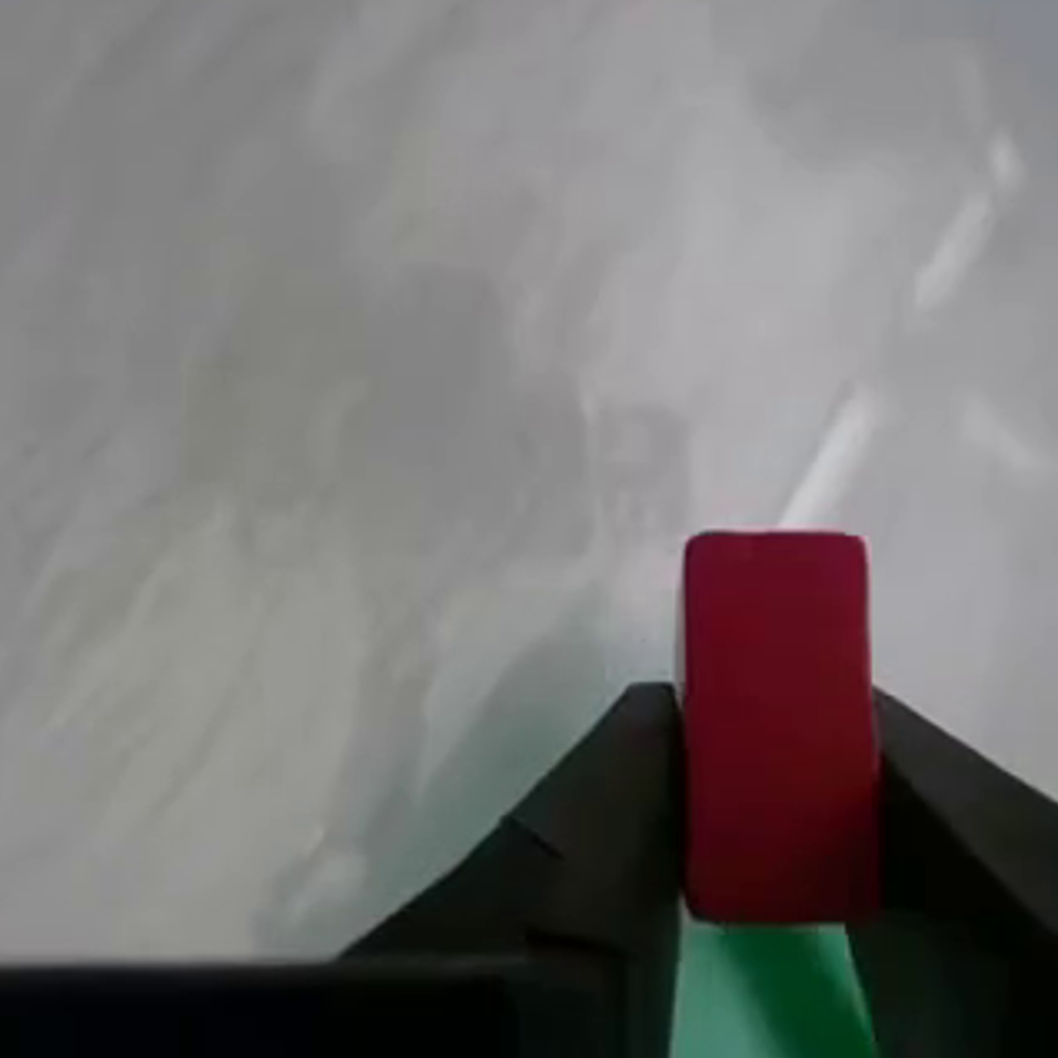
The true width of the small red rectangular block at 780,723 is 1.5 centimetres.
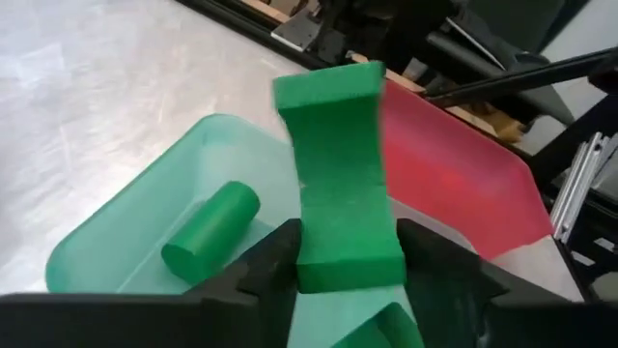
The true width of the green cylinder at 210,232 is 3.1 centimetres.
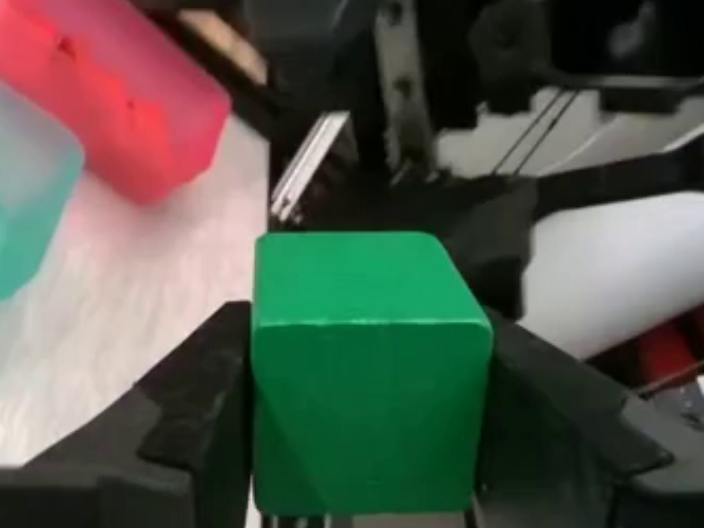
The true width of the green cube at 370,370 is 2.9 centimetres.
